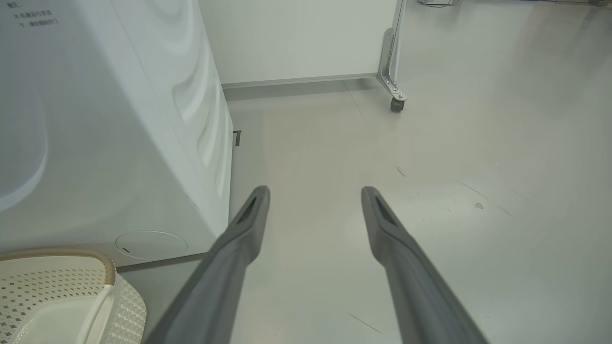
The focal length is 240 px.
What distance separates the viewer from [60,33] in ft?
0.522

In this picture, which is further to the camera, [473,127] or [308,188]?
[473,127]

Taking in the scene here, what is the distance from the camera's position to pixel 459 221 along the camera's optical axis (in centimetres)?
49.8

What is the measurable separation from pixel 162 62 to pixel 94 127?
4.35 inches

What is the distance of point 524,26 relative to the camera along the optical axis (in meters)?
1.508

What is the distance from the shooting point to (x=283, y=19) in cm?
67.9

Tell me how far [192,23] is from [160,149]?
0.990ft

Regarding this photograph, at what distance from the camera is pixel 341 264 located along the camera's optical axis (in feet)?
1.425

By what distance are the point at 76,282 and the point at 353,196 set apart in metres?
0.523

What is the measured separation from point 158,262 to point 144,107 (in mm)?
333

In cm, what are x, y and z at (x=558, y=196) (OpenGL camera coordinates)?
(61.8, -6.2, -54.3)

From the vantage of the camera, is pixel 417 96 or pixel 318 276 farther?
pixel 417 96

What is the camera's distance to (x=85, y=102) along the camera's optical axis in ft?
0.648

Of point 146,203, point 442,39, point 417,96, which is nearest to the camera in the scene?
point 146,203

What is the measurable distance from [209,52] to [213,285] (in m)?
0.577

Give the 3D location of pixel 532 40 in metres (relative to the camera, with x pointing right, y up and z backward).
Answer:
(1.359, 0.780, -1.321)

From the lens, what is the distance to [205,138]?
414 mm

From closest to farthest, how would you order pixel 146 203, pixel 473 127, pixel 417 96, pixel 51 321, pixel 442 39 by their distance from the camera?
1. pixel 146 203
2. pixel 51 321
3. pixel 473 127
4. pixel 417 96
5. pixel 442 39

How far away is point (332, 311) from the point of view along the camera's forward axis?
0.378 meters

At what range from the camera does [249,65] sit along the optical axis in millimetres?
768

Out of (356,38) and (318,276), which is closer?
(318,276)

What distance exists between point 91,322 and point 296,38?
2.561ft

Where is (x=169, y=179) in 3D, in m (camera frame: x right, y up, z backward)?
(-0.162, -0.010, -0.280)
